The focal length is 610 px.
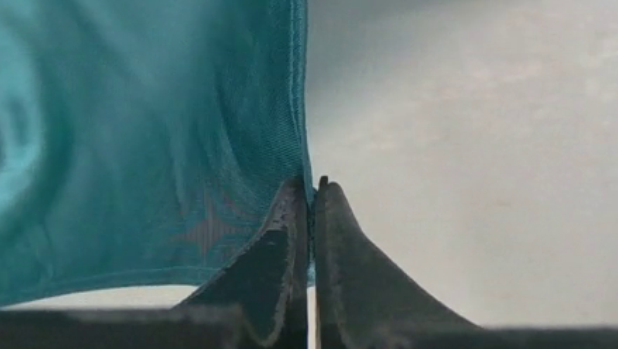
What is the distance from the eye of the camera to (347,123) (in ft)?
0.68

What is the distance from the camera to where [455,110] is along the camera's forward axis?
184 mm

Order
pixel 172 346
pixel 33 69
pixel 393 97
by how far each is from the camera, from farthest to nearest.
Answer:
pixel 33 69
pixel 393 97
pixel 172 346

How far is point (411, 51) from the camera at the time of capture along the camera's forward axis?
179 mm

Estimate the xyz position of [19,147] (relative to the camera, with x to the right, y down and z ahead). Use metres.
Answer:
(-0.139, -0.013, 0.292)

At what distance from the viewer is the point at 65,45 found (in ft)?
0.79

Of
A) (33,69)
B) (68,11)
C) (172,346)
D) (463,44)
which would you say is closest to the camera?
(172,346)

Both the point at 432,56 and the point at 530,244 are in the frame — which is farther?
the point at 530,244

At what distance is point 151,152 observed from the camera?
0.837ft

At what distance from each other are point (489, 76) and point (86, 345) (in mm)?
158

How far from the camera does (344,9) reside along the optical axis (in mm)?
181

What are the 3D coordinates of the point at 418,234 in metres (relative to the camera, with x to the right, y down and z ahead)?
(0.040, 0.021, 0.223)

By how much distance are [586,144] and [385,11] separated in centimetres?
6.9

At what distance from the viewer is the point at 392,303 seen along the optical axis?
79 mm

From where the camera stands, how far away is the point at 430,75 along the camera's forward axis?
0.18 m

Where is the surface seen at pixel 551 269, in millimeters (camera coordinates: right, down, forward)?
(81, 32, 205)

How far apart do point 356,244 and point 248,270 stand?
2.1cm

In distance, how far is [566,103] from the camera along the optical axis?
6.56 inches

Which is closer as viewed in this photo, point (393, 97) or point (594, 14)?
point (594, 14)

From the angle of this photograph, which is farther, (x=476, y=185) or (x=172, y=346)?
(x=476, y=185)

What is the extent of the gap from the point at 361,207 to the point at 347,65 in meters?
0.06
